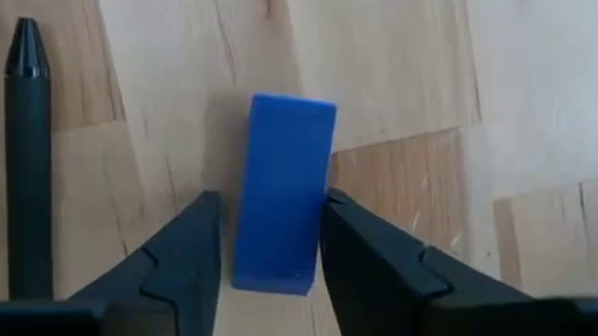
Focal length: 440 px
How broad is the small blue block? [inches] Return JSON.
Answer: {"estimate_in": 0.7}
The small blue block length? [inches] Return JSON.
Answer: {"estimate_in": 1.7}
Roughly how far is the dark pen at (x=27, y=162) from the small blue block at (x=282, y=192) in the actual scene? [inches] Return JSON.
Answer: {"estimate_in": 2.3}
